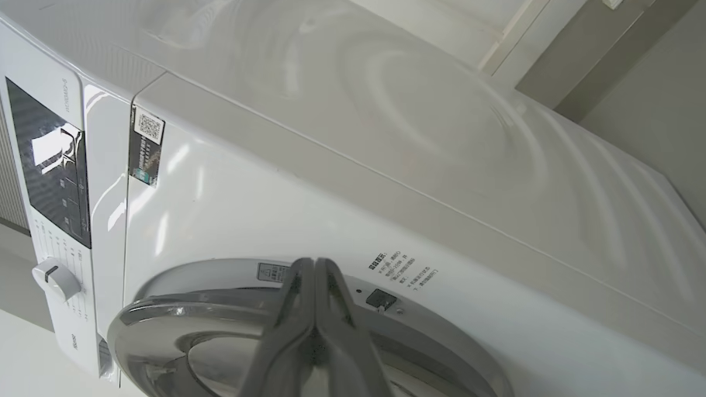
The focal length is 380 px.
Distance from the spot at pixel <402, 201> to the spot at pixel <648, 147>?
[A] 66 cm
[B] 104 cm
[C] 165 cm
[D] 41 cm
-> A
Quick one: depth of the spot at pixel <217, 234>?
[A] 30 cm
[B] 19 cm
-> A
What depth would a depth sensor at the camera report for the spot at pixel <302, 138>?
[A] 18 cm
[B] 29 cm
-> B
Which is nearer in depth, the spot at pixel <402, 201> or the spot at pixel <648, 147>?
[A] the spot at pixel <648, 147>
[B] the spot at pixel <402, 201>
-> B
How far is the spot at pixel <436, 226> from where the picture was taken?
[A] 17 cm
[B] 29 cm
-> B
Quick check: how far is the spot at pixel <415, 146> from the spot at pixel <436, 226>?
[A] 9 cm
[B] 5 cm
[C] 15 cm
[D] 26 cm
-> A
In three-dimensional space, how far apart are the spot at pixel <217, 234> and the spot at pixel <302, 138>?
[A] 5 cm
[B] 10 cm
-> B
